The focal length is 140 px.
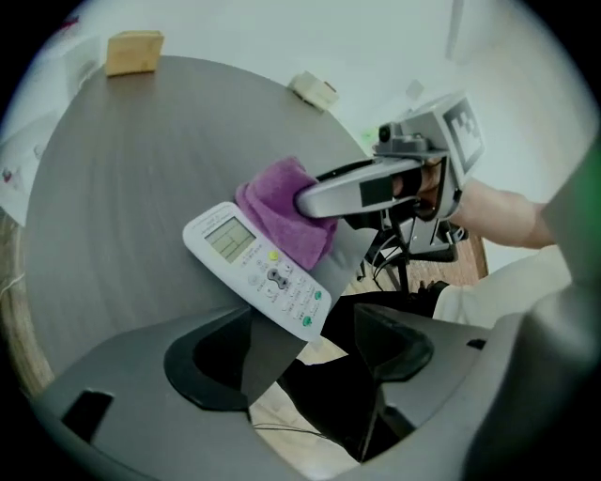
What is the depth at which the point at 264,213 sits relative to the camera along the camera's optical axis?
0.127m

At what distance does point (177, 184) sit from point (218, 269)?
8.9 centimetres

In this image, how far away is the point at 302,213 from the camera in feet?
0.416

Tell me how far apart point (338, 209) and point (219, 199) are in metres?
0.109

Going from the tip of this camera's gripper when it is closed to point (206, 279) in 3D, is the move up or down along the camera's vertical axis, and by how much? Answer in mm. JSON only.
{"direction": "up", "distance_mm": 23}

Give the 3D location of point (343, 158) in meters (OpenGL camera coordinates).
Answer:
(0.133, 0.263, -0.420)

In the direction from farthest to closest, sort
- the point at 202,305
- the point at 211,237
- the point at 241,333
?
1. the point at 211,237
2. the point at 202,305
3. the point at 241,333

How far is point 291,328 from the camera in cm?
9.8

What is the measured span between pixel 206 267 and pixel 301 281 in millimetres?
79

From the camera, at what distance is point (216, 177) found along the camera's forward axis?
12.4 centimetres

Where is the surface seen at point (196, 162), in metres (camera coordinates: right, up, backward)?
(-0.109, 0.079, -0.115)

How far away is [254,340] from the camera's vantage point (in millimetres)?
92

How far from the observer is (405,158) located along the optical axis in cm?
10.8

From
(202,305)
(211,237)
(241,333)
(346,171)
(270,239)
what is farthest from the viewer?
(346,171)

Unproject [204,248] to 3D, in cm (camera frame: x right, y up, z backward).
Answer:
(-7.2, -0.8, -9.1)

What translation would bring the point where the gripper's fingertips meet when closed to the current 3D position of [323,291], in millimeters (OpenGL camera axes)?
(12, 2, -21)

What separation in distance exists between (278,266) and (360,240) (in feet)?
0.617

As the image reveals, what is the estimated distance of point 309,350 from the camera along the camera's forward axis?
895 millimetres

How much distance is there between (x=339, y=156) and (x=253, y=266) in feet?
1.437

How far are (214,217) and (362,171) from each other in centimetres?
13.5

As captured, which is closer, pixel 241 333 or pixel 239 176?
pixel 241 333

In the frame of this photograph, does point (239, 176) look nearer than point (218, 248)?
No

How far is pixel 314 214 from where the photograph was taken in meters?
0.122

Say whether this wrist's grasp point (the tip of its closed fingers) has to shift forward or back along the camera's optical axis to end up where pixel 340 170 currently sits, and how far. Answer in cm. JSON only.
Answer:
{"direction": "forward", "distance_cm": 3.9}

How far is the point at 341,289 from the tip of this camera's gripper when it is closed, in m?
0.073

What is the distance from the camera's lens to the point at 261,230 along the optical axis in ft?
0.413

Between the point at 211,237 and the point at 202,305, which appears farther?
the point at 211,237
